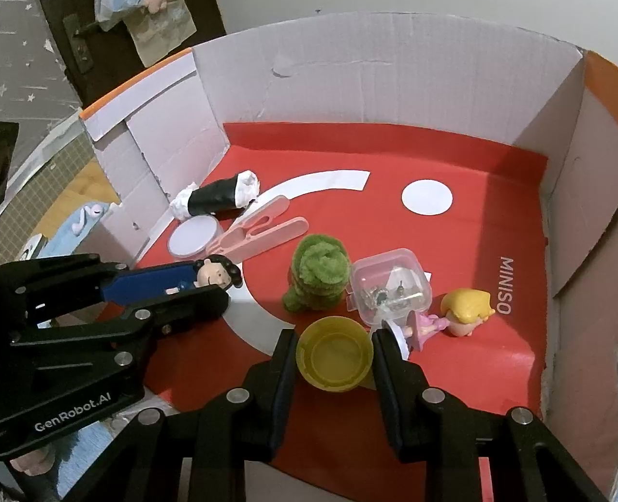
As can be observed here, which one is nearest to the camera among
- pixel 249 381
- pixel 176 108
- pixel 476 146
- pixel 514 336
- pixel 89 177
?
pixel 249 381

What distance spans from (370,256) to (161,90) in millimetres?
193

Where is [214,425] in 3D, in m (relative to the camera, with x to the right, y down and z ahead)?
(-0.025, 0.044, 0.065)

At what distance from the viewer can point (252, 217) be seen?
0.177 m

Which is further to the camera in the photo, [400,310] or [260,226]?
[260,226]

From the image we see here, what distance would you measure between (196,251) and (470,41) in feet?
0.670

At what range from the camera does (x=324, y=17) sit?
14.7cm

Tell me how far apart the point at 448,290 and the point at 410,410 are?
0.255 feet

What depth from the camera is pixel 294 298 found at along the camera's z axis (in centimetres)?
13.8

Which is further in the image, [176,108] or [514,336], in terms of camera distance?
[176,108]

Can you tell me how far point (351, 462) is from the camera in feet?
0.305

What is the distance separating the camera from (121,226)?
18.6 cm

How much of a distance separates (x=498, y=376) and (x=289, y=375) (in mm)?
87

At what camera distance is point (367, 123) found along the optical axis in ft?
0.633

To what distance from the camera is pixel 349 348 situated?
112 millimetres

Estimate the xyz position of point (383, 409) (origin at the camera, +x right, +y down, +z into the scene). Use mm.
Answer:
(23, 51, 84)

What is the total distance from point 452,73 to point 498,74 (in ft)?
0.093

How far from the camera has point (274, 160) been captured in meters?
0.235

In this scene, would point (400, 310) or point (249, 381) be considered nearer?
point (249, 381)

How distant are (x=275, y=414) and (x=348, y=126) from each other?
188 mm

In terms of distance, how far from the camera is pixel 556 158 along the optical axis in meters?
0.133

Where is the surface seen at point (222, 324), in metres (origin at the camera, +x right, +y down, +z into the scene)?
(-0.046, 0.038, 0.149)

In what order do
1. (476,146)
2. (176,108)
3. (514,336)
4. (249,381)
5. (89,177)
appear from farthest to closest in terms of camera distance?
1. (89,177)
2. (176,108)
3. (476,146)
4. (514,336)
5. (249,381)
